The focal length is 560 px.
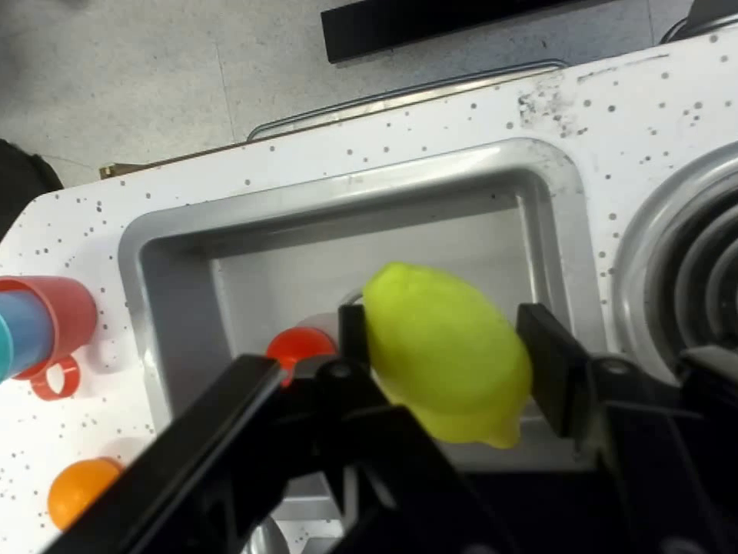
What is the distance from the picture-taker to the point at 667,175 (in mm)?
251

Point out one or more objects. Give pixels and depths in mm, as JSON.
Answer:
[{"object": "grey metal sink", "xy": [276, 269], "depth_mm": 377}, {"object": "yellow-green lemon", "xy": [447, 349], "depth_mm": 146}]

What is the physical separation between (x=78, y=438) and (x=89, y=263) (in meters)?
0.116

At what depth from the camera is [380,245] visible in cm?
35.7

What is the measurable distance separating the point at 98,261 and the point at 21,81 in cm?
86.1

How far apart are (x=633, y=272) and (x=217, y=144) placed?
2.535ft

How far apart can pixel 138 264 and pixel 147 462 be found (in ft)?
0.846

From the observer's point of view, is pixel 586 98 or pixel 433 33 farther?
pixel 433 33

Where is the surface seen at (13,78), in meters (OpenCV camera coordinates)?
(-0.632, -0.352, 0.985)

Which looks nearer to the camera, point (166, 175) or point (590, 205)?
point (590, 205)

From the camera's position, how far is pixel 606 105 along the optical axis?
9.96 inches

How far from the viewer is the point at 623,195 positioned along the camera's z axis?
0.256 meters

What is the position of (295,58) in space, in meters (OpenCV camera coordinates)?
(-0.111, -0.330, 0.850)

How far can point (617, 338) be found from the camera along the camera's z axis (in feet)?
0.859

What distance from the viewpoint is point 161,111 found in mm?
919

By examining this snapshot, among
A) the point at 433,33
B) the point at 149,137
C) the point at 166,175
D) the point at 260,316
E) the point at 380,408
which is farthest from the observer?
the point at 149,137

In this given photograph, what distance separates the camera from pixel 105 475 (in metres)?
0.334

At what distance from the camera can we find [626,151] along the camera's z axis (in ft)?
0.832
